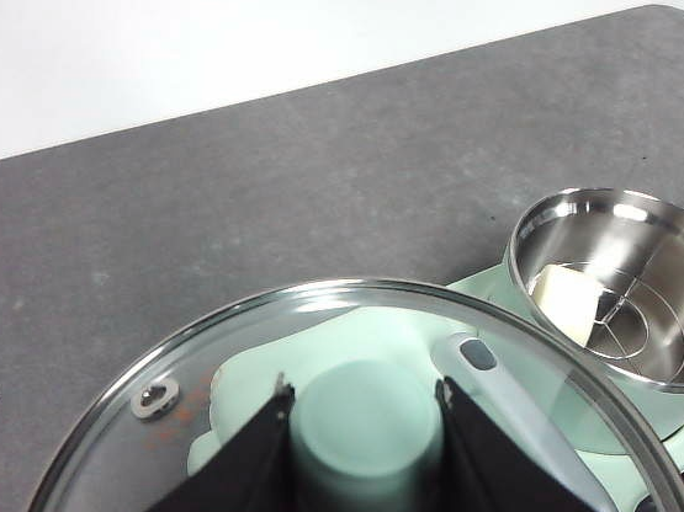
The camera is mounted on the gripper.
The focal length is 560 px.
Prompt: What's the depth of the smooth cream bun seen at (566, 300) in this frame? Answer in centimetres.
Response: 34.5

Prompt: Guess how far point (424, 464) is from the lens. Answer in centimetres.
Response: 9.9

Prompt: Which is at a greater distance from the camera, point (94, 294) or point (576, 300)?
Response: point (94, 294)

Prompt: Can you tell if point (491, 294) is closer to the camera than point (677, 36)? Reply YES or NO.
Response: YES

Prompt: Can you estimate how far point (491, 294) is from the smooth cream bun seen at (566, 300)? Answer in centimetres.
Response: 6.2

